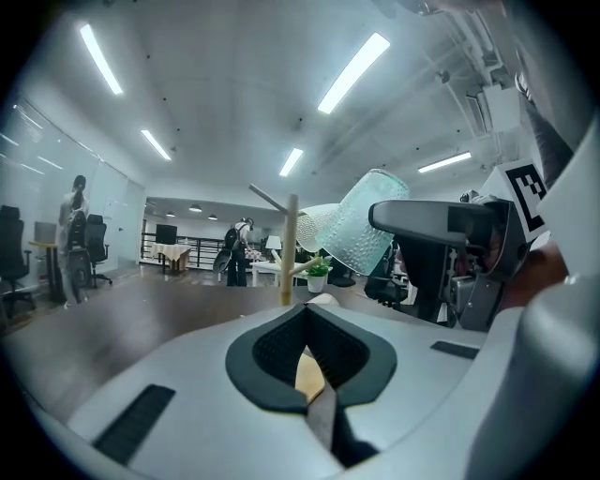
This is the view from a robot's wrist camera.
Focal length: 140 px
Question: Which is the more distant of the spot at (322, 177) and the spot at (212, 279)?
Answer: spot at (322, 177)

Question: Out of the spot at (323, 178) and the spot at (350, 127), which one is the farther away?
Answer: spot at (323, 178)

Question: Pick the farther one: the spot at (285, 195) or the spot at (262, 118).
Answer: spot at (285, 195)

